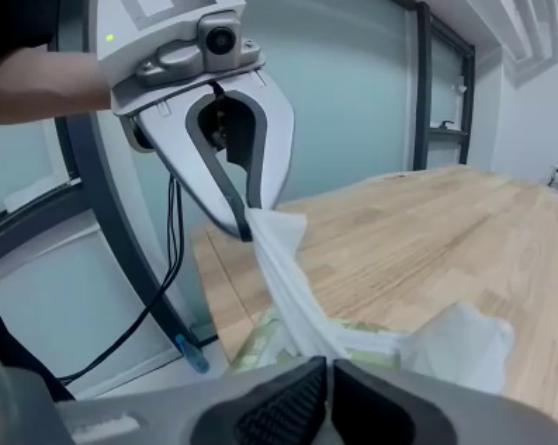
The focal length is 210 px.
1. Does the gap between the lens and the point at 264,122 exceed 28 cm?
No
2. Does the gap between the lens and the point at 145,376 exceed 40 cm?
Yes
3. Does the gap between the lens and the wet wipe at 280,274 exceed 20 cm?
No
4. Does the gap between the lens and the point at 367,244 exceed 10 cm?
Yes
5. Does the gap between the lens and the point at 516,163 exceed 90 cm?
Yes
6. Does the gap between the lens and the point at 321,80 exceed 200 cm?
No
